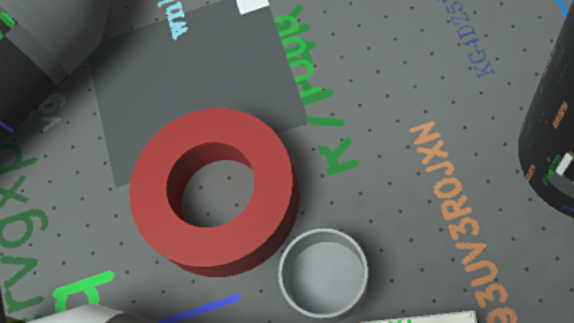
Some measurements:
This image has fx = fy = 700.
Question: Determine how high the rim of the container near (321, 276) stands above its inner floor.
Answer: roughly 13 mm

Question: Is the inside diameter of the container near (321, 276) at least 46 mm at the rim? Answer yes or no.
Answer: no

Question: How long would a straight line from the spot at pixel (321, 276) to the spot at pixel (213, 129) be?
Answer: roughly 66 mm

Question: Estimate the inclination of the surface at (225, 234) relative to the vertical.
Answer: roughly 90 degrees

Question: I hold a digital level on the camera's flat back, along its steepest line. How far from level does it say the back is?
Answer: roughly 22 degrees

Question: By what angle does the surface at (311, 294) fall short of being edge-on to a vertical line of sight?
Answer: roughly 90 degrees

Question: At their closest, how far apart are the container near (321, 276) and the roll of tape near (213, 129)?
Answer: roughly 7 mm

